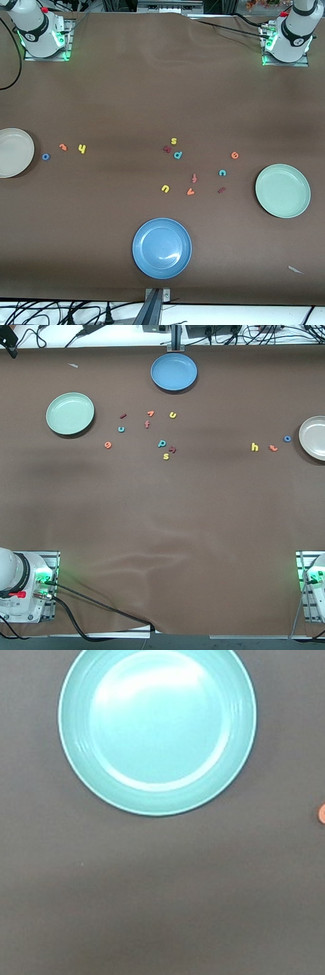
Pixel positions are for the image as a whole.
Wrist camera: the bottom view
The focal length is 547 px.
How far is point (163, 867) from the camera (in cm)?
58.5
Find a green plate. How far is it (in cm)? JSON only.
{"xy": [156, 715], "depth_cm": 56.1}
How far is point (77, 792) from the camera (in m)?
0.577
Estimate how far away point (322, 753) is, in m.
0.573
